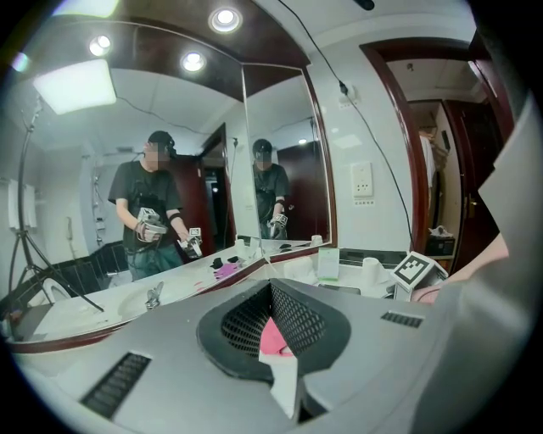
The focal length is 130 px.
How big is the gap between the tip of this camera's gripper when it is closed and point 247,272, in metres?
0.40

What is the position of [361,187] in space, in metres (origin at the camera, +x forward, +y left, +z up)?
(0.489, -0.415, 0.117)

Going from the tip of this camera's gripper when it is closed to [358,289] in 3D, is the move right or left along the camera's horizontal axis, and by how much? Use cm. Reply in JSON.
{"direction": "right", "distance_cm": 33.4}

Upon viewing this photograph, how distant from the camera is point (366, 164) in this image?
45.9 cm

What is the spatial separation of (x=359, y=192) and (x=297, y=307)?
60.0 centimetres

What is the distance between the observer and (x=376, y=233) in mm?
480

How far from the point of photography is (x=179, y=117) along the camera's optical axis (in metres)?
0.97

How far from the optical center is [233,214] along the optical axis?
3.699ft

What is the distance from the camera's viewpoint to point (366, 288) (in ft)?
1.27

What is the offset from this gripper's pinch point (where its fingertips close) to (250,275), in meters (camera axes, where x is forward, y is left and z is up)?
(0.361, 0.078, -0.187)

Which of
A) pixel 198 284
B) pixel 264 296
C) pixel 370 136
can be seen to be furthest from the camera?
pixel 198 284

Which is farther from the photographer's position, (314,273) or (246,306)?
(314,273)

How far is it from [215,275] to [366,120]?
3.524 feet

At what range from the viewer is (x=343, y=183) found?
0.55m

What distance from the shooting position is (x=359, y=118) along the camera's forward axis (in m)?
0.43

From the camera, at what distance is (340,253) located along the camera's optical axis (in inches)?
23.46

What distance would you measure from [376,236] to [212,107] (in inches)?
62.93

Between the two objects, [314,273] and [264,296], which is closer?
[264,296]

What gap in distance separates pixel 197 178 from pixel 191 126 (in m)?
0.65

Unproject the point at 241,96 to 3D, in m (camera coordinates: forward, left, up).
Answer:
(0.740, 0.201, 0.880)

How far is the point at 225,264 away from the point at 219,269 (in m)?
0.07

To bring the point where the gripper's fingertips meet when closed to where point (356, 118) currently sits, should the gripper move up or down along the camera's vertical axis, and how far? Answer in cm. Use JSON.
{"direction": "up", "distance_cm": 49.8}

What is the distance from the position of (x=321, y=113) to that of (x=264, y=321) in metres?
0.81

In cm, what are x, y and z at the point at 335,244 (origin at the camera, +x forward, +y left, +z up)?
(60.1, -34.3, -15.6)

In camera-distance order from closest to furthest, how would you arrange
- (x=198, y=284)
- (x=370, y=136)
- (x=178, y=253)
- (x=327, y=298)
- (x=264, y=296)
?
(x=327, y=298), (x=264, y=296), (x=370, y=136), (x=198, y=284), (x=178, y=253)

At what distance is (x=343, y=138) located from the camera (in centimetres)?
50.3

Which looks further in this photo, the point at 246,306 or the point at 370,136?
the point at 370,136
